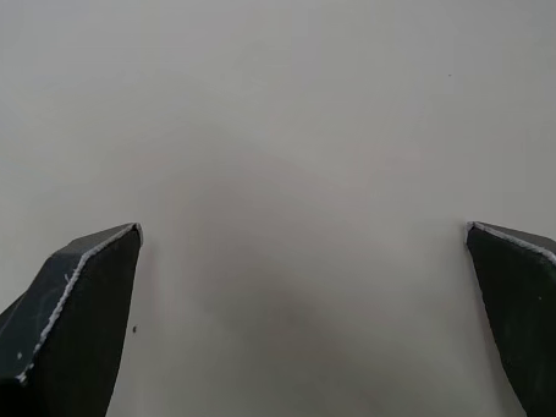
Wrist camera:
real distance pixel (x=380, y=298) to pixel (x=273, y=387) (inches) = 1
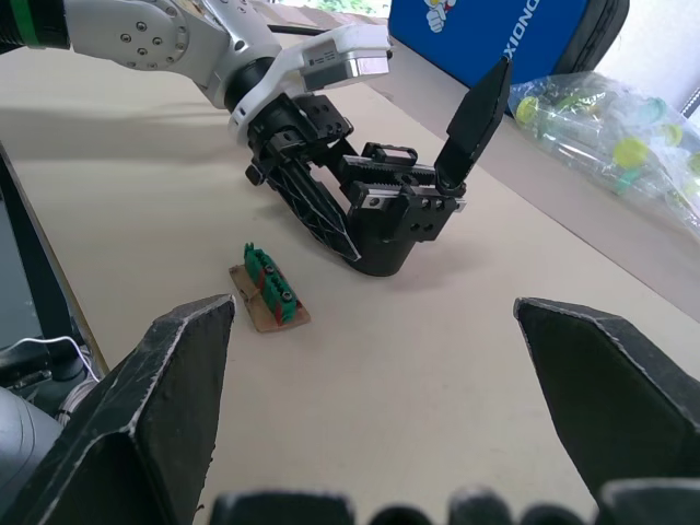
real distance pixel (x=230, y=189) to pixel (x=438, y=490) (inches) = 9
